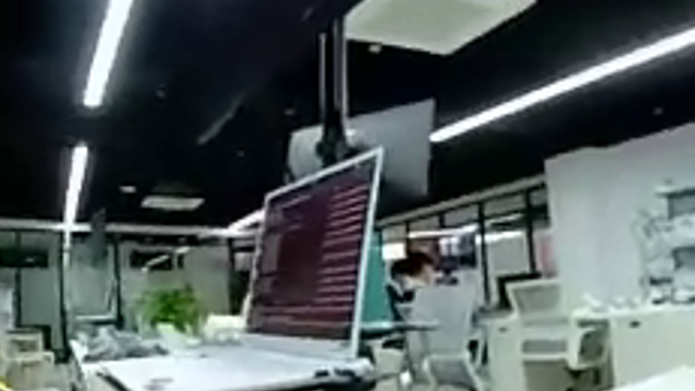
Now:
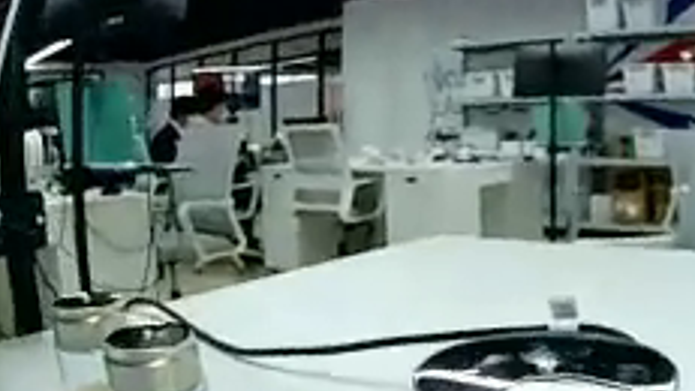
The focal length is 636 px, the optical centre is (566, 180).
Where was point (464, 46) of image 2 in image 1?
[668, 191]
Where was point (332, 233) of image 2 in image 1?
[560, 379]
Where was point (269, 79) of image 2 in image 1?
[480, 239]
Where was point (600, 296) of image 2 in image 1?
out of view
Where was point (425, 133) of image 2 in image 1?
[638, 279]
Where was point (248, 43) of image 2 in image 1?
[453, 205]
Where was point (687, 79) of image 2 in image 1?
out of view
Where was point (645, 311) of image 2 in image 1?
out of view
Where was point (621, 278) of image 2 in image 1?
out of view
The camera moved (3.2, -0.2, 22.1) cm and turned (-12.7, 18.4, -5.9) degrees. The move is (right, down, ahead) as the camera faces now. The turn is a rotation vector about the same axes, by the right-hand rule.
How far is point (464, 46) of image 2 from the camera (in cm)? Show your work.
In image 1: (668, 191)
Lens distortion: small
Without the rotation = (668, 191) rotated by (12.7, -18.4, 5.9) degrees = (467, 47)
Shift in x = 467 - 464 = 3 px, too small to triangulate
Depth by eye ≈ 512.7 cm
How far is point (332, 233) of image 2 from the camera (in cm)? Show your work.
In image 1: (560, 379)
Lens distortion: too large to triangulate
Depth by eye ≈ 364.0 cm
